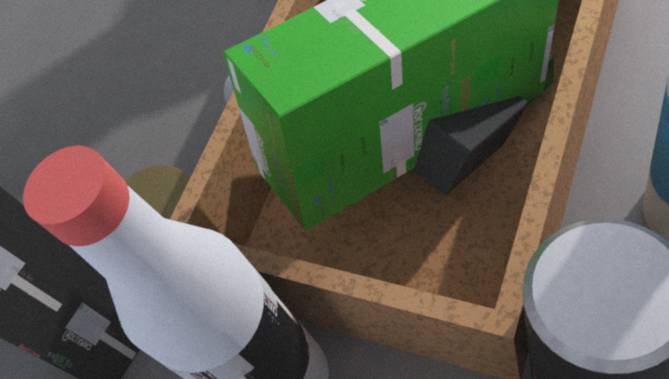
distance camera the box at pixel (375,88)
14 in.
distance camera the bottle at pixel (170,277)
11 in.
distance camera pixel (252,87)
14 in.
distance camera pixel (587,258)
12 in.
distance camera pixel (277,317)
14 in.
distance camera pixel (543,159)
15 in.
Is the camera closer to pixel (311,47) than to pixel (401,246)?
Yep.
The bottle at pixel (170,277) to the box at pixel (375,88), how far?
5 in.
